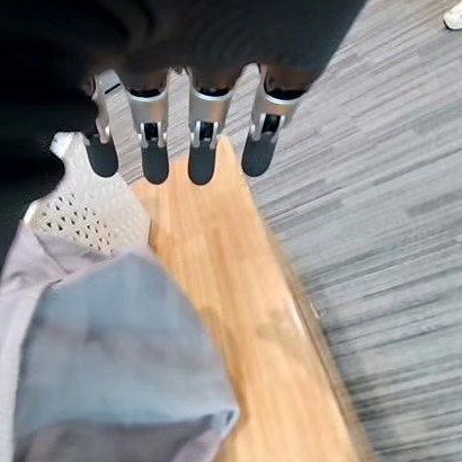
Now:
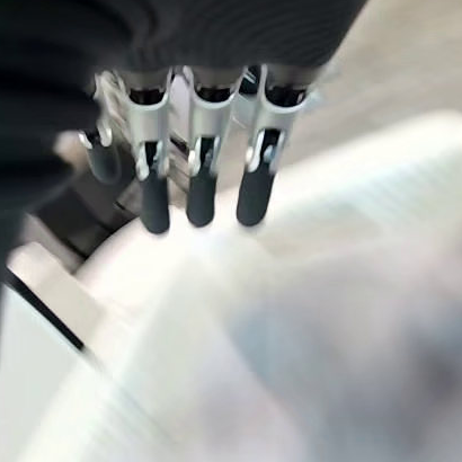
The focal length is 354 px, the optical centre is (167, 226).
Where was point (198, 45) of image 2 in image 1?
on the gripper
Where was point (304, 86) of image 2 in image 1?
on the gripper
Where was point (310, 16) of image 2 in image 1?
on the gripper
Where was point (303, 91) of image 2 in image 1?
on the gripper
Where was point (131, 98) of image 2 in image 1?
on the gripper
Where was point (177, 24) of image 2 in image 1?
on the gripper
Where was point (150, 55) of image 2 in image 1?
on the gripper
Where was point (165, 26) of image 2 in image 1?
on the gripper
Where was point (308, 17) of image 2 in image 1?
on the gripper
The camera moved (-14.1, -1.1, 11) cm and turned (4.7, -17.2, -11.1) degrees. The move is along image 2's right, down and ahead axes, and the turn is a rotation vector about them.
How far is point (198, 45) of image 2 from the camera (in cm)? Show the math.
Same point in image 1: it moves with the camera, so can't triangulate
Estimated depth ≈ 7.6 cm
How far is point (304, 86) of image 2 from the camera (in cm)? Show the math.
Same point in image 1: it moves with the camera, so can't triangulate
Estimated depth ≈ 11.3 cm
